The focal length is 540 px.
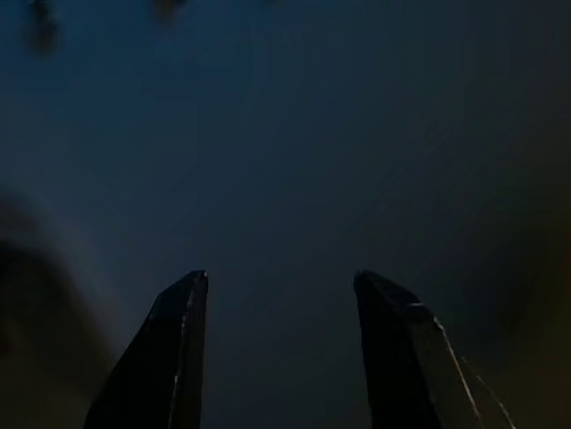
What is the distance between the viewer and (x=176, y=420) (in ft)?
0.23

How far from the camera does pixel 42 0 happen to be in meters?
0.15

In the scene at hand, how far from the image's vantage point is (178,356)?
0.258 feet

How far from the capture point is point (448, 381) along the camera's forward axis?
75mm

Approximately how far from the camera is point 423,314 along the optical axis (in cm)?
8.7

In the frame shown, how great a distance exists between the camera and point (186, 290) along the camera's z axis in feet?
0.32

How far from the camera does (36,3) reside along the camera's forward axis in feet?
0.51
